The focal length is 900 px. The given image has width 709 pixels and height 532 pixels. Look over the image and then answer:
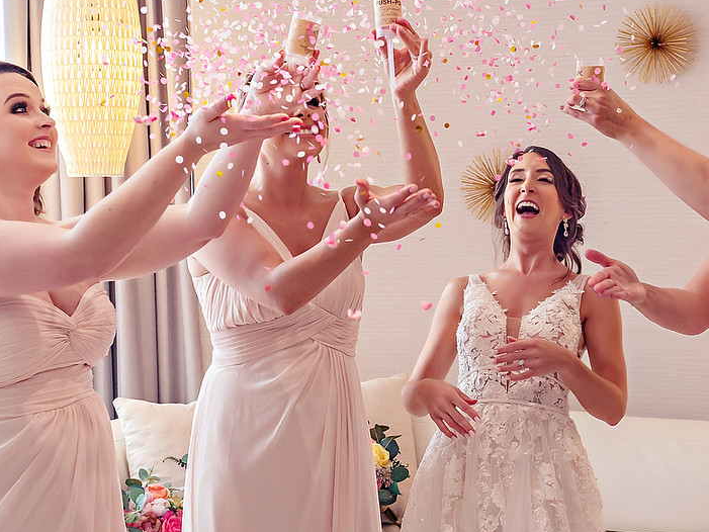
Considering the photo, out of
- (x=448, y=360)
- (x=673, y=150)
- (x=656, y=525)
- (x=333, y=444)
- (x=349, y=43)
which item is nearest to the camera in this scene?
(x=673, y=150)

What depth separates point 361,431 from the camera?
6.28 ft

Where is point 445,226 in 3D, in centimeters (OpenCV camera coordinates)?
(37, -16, 359)

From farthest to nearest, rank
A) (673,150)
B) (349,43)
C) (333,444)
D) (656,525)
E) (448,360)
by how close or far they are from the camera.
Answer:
(349,43)
(656,525)
(448,360)
(333,444)
(673,150)

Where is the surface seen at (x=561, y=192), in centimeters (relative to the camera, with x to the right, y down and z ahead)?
(55, -20, 235)

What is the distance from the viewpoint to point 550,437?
2.14m

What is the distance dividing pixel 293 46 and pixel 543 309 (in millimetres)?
976

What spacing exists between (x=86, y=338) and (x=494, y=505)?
38.7 inches

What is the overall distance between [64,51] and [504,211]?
137 cm

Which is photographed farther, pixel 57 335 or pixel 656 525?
pixel 656 525

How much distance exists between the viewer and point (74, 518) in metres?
1.69

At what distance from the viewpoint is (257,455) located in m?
1.84

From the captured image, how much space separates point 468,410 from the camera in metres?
2.10

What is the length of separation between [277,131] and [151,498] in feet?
6.19

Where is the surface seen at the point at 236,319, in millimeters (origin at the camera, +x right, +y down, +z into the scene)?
(-244, 110, 1896)

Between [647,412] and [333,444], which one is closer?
[333,444]

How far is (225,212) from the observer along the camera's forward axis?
1724mm

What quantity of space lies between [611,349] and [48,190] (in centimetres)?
253

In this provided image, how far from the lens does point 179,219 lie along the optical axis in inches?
70.5

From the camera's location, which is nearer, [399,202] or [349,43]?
[399,202]

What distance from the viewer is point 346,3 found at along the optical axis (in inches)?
141

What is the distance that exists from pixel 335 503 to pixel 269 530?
0.14 meters

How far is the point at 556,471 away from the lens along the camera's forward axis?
2.10 metres
